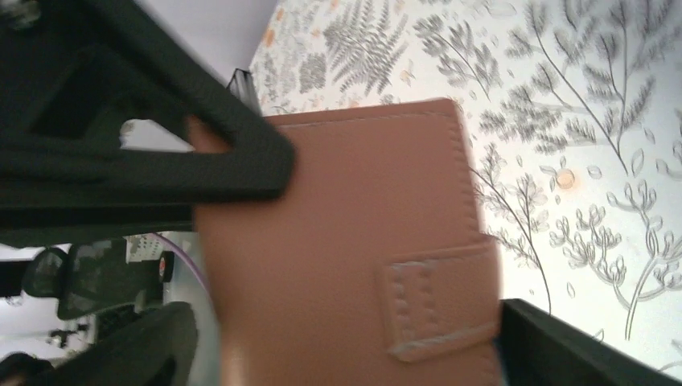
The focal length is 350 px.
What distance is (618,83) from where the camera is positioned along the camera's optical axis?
0.173m

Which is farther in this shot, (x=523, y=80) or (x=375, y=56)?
(x=375, y=56)

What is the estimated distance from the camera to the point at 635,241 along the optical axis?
159 millimetres

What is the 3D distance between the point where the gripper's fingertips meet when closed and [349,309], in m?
0.017

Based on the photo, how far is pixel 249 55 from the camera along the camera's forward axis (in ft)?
2.132

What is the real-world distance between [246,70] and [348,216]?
2.179 feet

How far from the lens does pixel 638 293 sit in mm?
155

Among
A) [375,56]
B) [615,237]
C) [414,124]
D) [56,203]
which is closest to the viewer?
[56,203]

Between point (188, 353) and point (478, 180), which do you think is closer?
point (188, 353)

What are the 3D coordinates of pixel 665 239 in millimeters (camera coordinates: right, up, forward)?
(143, -19, 151)

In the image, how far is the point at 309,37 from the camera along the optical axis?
44.7 centimetres

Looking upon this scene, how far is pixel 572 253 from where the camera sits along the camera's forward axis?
0.585 ft

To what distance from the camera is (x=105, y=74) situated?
0.323 ft

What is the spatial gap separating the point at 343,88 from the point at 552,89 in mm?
216

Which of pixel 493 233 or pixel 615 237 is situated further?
pixel 493 233

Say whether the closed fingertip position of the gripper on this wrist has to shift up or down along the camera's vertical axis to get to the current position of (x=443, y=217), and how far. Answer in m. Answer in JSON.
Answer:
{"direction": "up", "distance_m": 0.029}

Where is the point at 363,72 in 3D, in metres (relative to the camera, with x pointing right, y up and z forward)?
(0.021, 0.122, 0.342)

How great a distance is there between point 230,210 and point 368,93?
0.274 metres

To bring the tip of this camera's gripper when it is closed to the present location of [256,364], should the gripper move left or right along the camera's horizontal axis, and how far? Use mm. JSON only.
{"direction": "left", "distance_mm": 22}

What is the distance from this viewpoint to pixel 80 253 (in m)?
1.872

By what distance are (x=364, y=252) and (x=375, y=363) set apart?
2.5 centimetres

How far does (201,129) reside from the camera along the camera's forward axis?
0.286ft

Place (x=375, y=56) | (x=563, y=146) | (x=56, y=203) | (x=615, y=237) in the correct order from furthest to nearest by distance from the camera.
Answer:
(x=375, y=56) → (x=563, y=146) → (x=615, y=237) → (x=56, y=203)

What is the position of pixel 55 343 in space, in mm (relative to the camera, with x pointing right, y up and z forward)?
(-1947, -1002, 2322)

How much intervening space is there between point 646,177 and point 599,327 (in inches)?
2.94

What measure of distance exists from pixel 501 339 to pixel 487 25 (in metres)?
0.221

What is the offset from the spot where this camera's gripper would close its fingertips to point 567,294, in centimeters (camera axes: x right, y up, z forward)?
(11.5, -1.7, 8.2)
